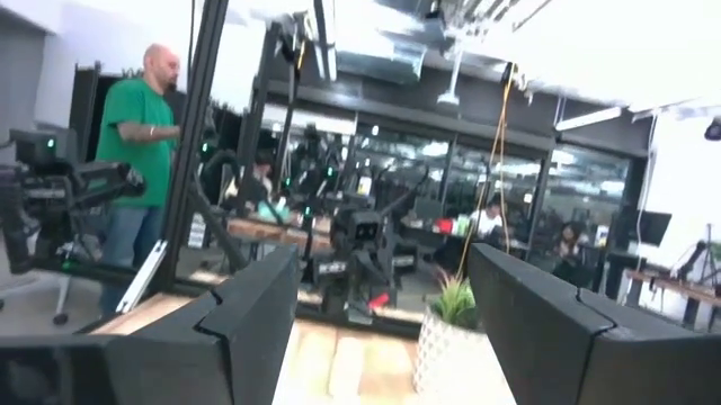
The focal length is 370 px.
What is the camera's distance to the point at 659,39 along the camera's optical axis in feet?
8.49

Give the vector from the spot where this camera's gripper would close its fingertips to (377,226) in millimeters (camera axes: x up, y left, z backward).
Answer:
(-23, -25, -513)

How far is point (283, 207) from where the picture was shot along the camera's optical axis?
2.08 m

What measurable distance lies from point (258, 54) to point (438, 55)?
1.56 metres

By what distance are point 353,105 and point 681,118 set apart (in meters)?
3.55

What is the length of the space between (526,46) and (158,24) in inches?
116.06

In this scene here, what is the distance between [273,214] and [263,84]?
1.23m

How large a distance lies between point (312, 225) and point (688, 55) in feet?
10.11

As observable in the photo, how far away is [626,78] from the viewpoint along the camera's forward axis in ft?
10.35

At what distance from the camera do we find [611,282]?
3346 millimetres

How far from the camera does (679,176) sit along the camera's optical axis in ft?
12.53

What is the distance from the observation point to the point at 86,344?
34 millimetres

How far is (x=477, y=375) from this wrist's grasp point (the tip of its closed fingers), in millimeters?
501

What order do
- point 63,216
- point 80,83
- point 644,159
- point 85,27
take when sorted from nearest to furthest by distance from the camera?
point 63,216
point 80,83
point 85,27
point 644,159

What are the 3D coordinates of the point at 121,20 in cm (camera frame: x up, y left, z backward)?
(142.8, 185.7, -285.7)

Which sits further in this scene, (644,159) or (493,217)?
(644,159)

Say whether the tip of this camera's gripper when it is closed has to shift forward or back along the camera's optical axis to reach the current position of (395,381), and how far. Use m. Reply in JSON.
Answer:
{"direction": "forward", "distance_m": 0.479}

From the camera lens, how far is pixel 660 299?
3.07 meters

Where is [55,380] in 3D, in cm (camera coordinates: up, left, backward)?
(-1.7, 2.9, -3.5)

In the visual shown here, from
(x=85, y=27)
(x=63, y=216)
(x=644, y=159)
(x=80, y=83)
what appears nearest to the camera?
(x=63, y=216)

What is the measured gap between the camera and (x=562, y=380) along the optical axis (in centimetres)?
7.1

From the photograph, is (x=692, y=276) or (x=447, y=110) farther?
(x=447, y=110)

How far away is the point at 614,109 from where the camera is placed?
12.832 feet

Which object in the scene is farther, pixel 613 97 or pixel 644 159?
pixel 644 159

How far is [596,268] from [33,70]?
5012mm

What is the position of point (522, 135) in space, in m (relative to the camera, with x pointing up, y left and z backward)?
(0.717, -1.778, -3.934)

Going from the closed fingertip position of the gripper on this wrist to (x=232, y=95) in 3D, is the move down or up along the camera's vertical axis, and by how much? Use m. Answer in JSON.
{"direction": "up", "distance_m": 0.855}
